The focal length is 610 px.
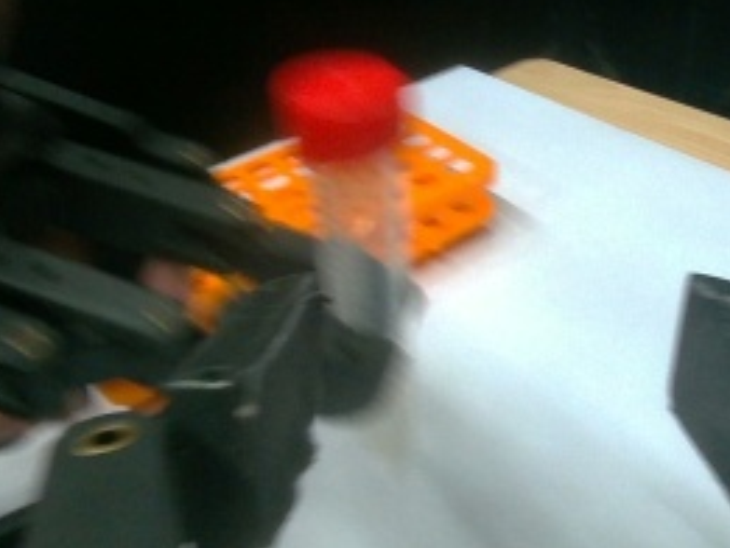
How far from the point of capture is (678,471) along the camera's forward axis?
23.1 centimetres

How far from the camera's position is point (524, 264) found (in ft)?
1.146

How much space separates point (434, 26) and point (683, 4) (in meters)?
0.580

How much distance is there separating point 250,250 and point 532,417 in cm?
16.8

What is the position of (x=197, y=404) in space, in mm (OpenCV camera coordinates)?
(-18, 14, 68)

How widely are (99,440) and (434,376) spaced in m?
0.240

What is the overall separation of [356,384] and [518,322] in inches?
8.06

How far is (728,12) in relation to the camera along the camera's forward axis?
4.131 ft

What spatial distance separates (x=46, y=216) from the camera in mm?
159

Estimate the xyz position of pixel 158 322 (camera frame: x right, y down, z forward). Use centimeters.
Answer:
(-4.0, 1.0, 12.4)

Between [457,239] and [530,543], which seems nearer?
[530,543]

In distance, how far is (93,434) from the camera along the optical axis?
0.069 meters

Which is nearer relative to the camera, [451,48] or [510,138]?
[510,138]

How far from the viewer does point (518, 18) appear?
1452mm

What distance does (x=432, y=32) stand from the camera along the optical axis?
4.200 ft

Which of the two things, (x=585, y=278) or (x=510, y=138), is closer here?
(x=585, y=278)

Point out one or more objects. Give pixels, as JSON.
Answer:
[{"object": "red-capped tube", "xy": [353, 160]}]

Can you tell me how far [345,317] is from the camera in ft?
0.452
